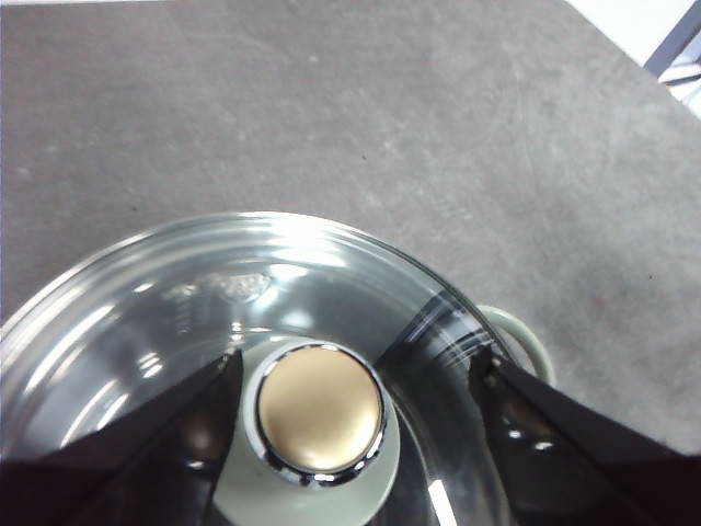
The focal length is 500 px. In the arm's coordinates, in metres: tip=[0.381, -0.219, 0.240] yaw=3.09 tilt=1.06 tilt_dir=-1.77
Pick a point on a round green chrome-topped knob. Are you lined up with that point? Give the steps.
Round green chrome-topped knob: pixel (320, 409)
Where the gripper would land if lowered vertically: (335, 407)
Error right in the image: about -0.005 m
Error up in the image: about -0.001 m
Image right, in the arm's axes = (cos(yaw), sin(yaw)) = (cos(3.09), sin(3.09)) = (-0.999, 0.052)
Image up, in the arm's axes = (-sin(yaw), cos(yaw)) = (-0.052, -0.999)
Move = error right * image right + error up * image up = -0.005 * (-0.999, 0.052) + (-0.001) * (-0.052, -0.999) = (0.005, 0.001) m
New position = tip + move = (0.381, -0.219) + (0.005, 0.001) = (0.386, -0.218) m
Length of the move = sqrt(0.005^2 + 0.001^2) = 0.005 m
Lined up (within 0.02 m)? 0.005 < 0.02, so yes
